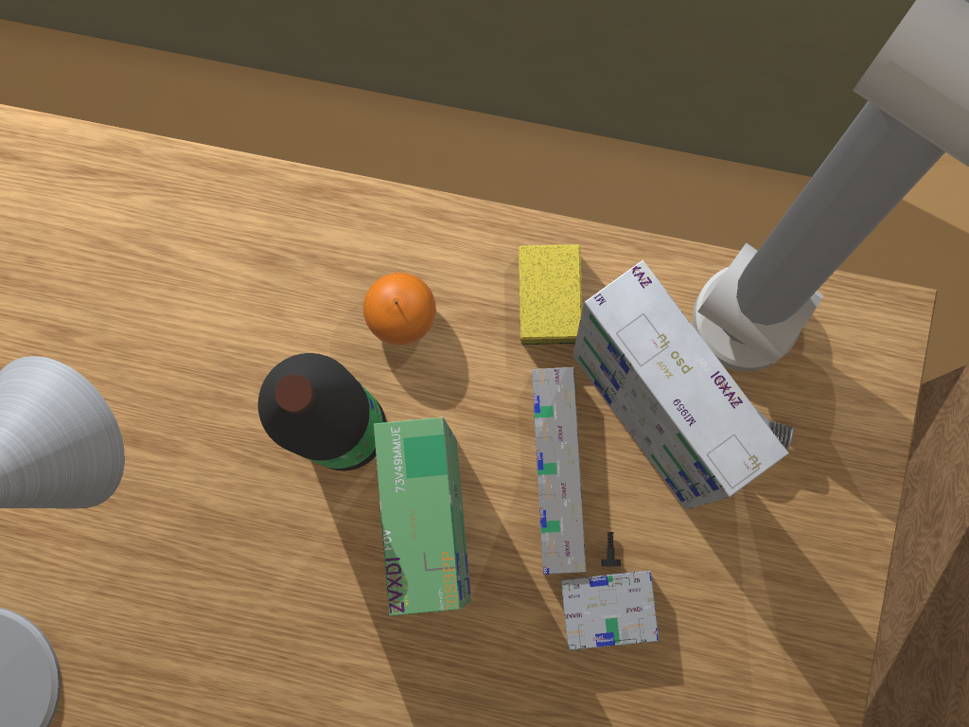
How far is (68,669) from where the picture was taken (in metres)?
1.400

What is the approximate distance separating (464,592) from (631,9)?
77.8 centimetres

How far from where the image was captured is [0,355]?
144.6cm

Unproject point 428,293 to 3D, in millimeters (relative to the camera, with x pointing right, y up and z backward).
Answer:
(-56, 70, -1389)

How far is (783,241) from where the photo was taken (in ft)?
3.764

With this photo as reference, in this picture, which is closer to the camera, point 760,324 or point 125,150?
point 760,324

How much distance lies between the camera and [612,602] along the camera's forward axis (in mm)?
1364

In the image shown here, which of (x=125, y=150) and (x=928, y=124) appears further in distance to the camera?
(x=125, y=150)

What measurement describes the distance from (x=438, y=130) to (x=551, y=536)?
3.260 feet

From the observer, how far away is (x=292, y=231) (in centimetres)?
145.5

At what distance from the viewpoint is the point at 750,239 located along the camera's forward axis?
2.151 meters

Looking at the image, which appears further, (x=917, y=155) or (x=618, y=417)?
(x=618, y=417)

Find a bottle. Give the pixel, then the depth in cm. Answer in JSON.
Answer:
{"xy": [320, 412], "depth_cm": 114.9}

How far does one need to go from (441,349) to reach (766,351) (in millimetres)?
334

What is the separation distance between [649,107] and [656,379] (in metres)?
0.974

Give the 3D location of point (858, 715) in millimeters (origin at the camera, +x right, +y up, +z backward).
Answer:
(369, -347, -1370)

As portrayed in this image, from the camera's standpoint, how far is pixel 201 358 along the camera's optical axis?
1439mm

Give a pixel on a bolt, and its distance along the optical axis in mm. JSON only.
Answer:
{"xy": [610, 553], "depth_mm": 1386}

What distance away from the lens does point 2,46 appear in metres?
2.232
